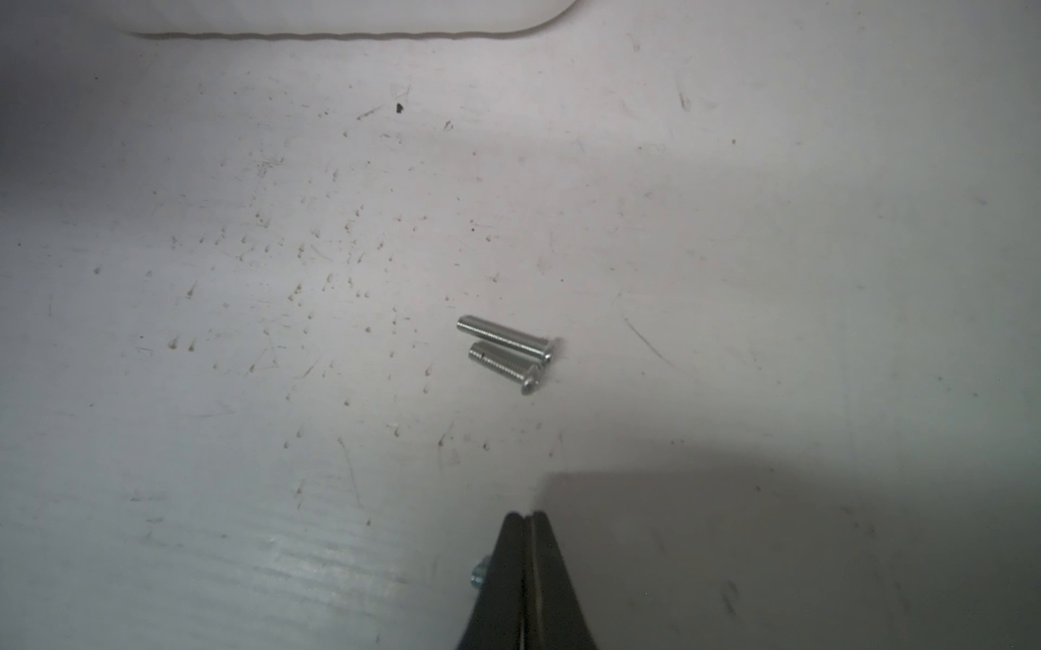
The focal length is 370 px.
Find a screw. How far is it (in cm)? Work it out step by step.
Pixel: (526, 344)
Endpoints: (457, 323), (552, 354)
Apparent size = sqrt((552 - 457)^2 + (354 - 323)^2) = 100 px
Real size: about 3.2 cm
Depth = focal length * real size / apparent size = 370 * 3.2 / 100 = 11.8 cm
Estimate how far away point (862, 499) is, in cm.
10.5
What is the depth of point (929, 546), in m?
0.10
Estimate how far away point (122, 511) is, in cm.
11.0
